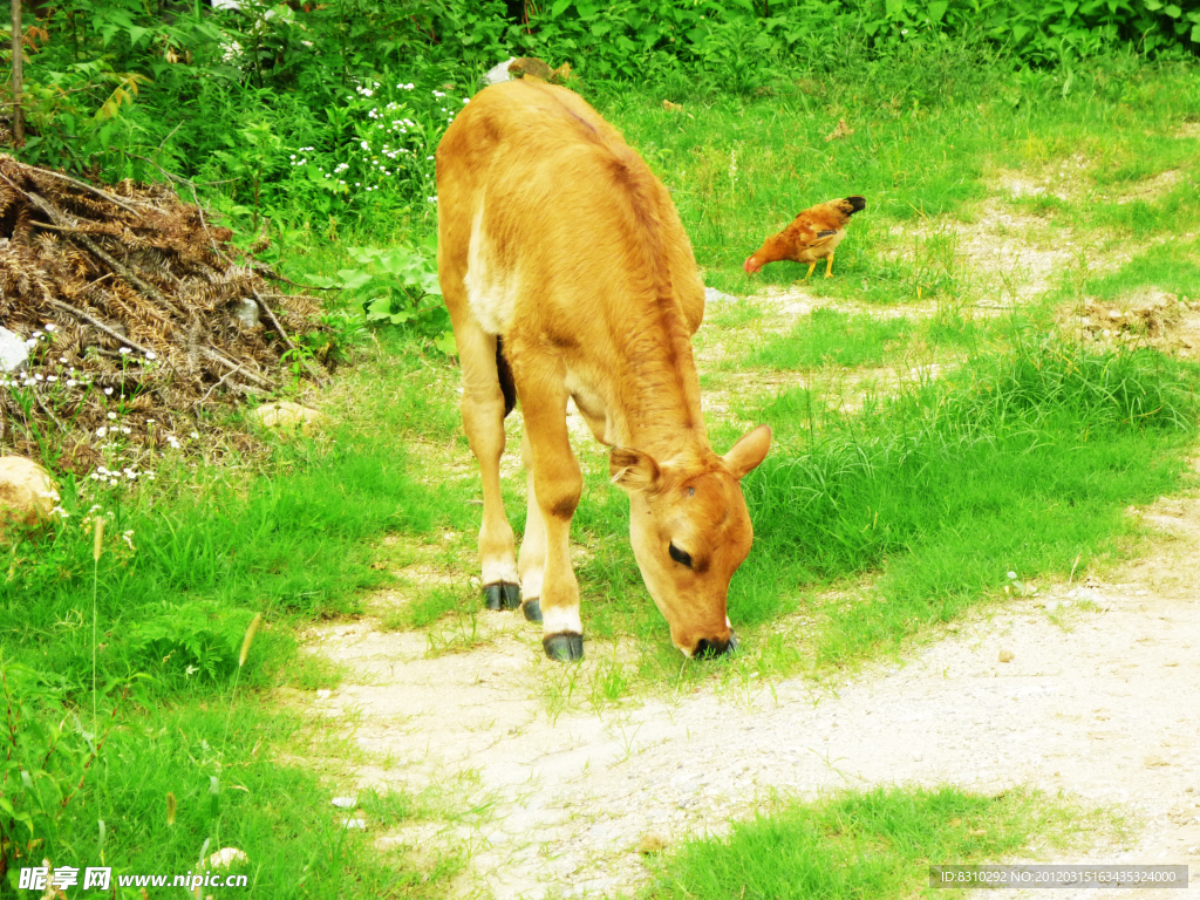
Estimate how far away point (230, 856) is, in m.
6.73
